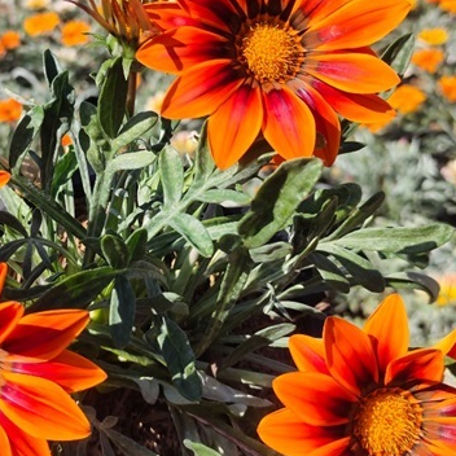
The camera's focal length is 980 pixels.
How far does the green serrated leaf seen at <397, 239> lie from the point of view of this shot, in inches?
14.7 in.
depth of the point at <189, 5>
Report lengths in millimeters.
317 mm.
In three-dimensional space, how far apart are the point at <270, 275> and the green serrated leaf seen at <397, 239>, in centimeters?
5.0 cm.
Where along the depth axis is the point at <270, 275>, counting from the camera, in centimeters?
38.0 cm.
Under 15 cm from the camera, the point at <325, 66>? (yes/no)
No.
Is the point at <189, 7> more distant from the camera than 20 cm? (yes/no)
Yes.
